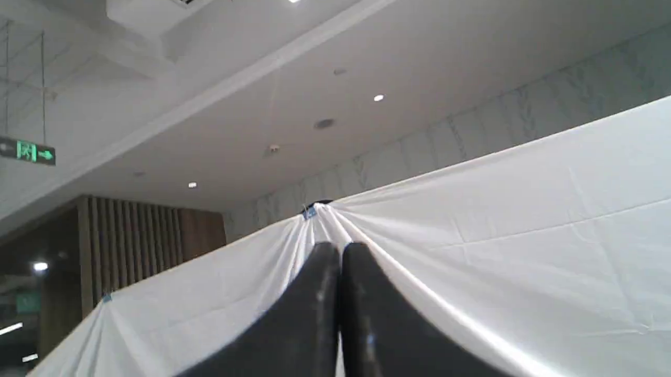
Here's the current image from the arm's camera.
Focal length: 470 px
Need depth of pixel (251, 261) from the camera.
Around 4.9 ft
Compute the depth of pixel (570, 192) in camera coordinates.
Around 4.0 ft
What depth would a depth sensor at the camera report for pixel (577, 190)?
Around 4.0 ft
